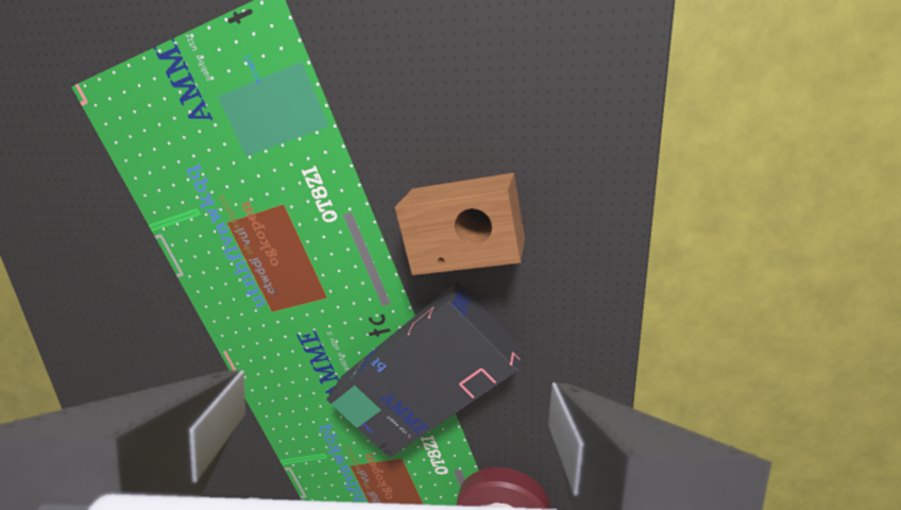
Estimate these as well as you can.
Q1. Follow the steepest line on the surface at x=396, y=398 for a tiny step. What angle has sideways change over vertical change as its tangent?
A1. 90 deg.

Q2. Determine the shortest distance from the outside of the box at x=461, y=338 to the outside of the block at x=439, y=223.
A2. 2.9 cm.

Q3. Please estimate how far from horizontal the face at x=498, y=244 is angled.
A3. 0 deg.

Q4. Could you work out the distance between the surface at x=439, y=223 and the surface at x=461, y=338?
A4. 9.9 cm.

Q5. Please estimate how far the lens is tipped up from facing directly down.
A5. 25 deg.

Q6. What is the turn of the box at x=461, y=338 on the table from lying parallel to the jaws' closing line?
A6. 48 deg.

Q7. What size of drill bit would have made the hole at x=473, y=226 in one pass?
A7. 2.6 cm.

